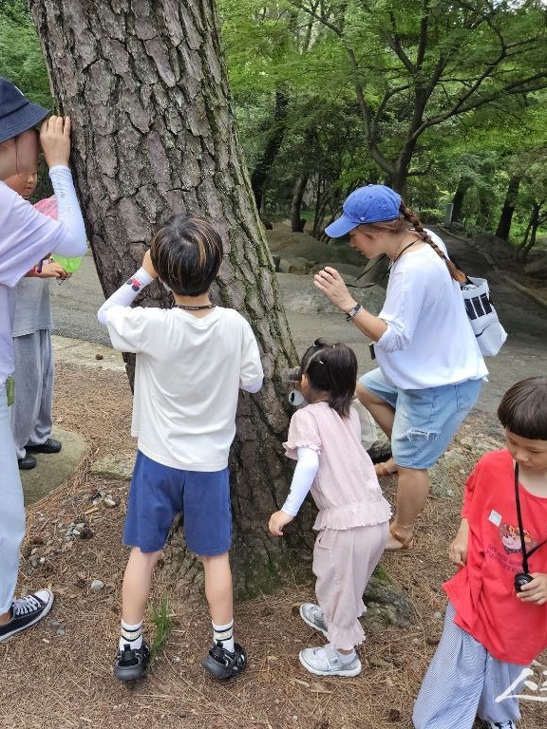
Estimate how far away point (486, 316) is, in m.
2.77
